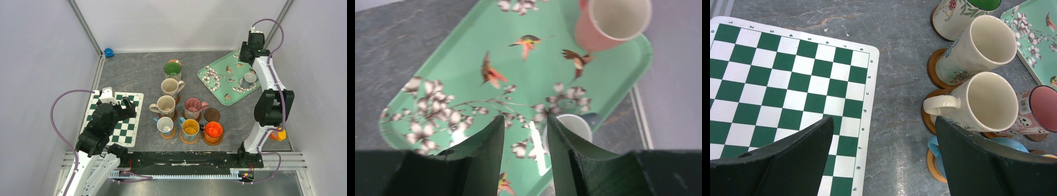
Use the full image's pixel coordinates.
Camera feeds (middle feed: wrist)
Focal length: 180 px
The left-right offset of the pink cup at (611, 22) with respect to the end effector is 140mm right.
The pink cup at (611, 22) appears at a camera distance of 292mm.
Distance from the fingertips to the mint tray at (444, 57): 246mm.
